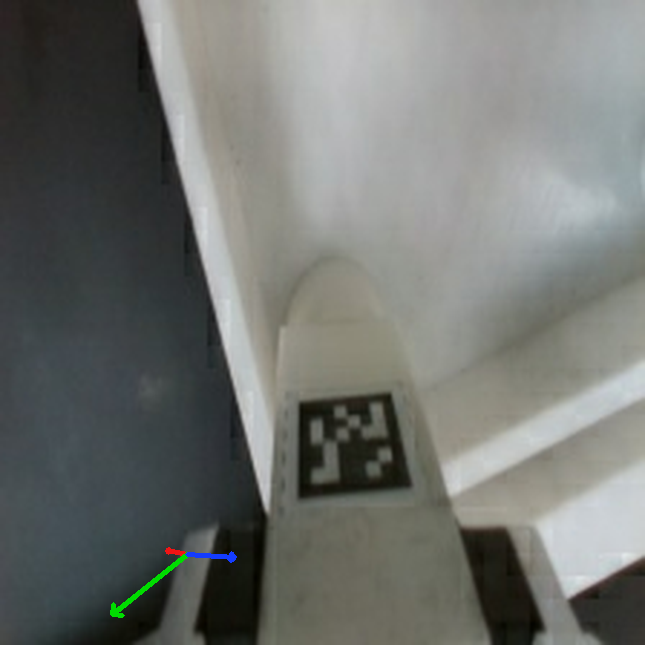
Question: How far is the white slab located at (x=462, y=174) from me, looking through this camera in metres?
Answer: 0.126m.

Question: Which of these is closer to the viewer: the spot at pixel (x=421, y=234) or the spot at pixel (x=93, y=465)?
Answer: The spot at pixel (x=421, y=234).

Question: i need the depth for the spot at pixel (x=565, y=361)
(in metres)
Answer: 0.132m.

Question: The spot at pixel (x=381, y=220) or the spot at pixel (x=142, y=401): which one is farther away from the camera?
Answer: The spot at pixel (x=142, y=401).

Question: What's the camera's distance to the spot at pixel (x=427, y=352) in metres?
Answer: 0.137m.

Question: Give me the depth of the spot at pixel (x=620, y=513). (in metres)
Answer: 0.130m.

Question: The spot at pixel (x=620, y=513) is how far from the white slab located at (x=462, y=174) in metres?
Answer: 0.071m.

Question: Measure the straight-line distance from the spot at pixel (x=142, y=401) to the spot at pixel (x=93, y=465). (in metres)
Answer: 0.022m.

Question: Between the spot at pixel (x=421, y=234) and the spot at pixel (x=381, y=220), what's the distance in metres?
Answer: 0.012m.

